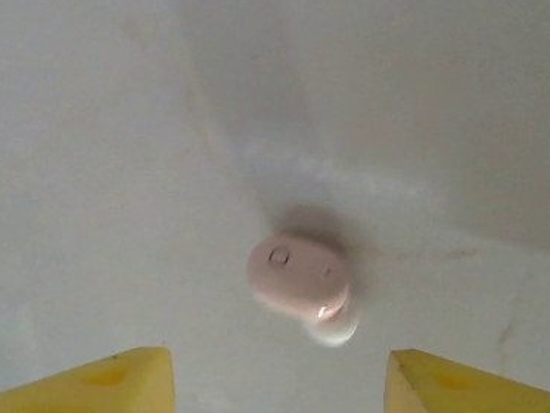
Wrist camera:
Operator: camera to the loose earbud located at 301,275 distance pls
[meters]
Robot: Somewhere near 0.119 meters.
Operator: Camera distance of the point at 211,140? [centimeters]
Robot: The camera is 12.2 centimeters from the point at 211,140.
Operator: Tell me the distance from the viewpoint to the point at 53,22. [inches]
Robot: Depth: 4.9 inches.
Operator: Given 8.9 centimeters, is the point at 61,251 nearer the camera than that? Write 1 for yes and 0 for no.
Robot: 0
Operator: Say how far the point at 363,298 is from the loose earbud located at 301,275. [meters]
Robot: roughly 0.017 meters
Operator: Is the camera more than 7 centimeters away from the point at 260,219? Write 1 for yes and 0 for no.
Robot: 1
